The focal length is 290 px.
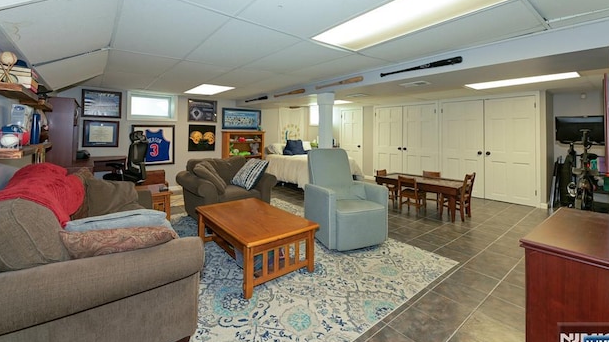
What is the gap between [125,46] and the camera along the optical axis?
2849 mm

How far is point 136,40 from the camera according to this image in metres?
2.67

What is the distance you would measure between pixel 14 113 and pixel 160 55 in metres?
1.52

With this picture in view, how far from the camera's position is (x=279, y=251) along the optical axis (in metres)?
2.66

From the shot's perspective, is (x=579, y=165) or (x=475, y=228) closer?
(x=475, y=228)

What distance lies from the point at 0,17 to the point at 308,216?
292 centimetres

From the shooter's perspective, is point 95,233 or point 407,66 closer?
point 95,233

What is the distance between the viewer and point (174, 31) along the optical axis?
2.46m

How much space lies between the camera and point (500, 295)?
2.29 m

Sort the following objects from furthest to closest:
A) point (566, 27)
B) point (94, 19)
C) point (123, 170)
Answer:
point (123, 170) → point (566, 27) → point (94, 19)

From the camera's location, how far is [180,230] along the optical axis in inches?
146

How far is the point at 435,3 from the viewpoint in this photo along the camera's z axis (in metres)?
2.11

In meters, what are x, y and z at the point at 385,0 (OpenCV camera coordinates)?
(0.55, -1.16, 1.95)

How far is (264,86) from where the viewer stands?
5.21 metres

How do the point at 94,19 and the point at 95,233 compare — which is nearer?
the point at 95,233

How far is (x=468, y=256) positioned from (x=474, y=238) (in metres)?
0.66

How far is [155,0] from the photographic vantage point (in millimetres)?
1906

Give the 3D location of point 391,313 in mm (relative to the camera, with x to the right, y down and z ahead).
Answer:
(617, 1014, 2034)

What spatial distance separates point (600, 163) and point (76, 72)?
8125 millimetres

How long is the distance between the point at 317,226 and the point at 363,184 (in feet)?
4.05

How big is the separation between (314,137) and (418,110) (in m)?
3.41

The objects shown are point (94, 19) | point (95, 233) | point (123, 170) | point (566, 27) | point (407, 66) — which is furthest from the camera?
point (123, 170)

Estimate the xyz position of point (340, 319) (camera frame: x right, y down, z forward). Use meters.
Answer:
(0.24, 1.02, 1.95)
